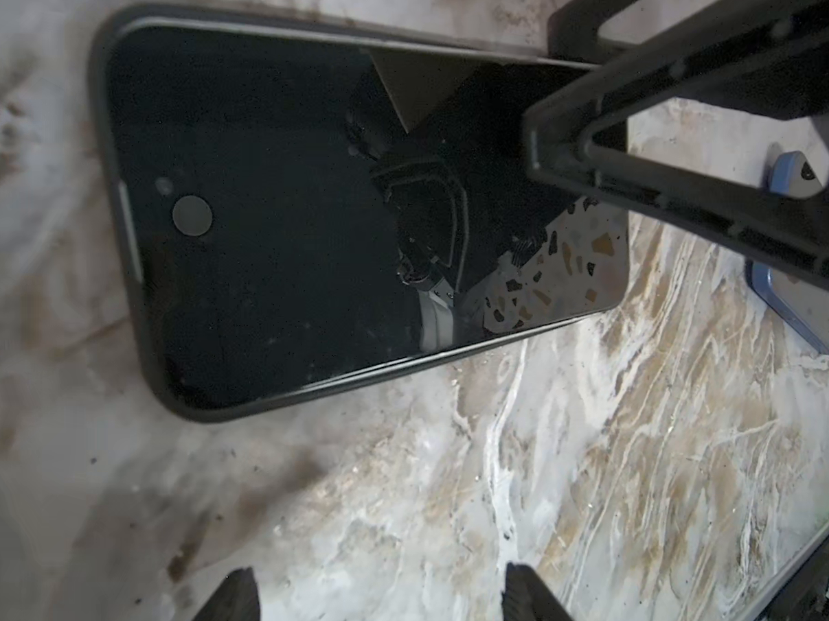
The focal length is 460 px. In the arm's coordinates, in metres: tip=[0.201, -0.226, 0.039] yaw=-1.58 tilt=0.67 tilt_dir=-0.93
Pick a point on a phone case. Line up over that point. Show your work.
Phone case: pixel (102, 114)
Going straight down, the gripper lands at: (313, 533)
Error right in the picture ~ -0.044 m
Error up in the picture ~ 0.090 m
Picture right, in the arm's axes = (cos(yaw), sin(yaw)) = (cos(-1.58), sin(-1.58)) = (-0.009, -1.000)
Picture up, in the arm's axes = (-sin(yaw), cos(yaw)) = (1.000, -0.009)
Move = error right * picture right + error up * picture up = -0.044 * (-0.009, -1.000) + 0.090 * (1.000, -0.009) = (0.090, 0.043) m
New position = tip + move = (0.201, -0.226) + (0.090, 0.043) = (0.291, -0.183) m
Length of the move = sqrt(0.090**2 + 0.043**2) = 0.100 m
Lined up before moving (within 0.02 m)? 0.100 >= 0.02, so no
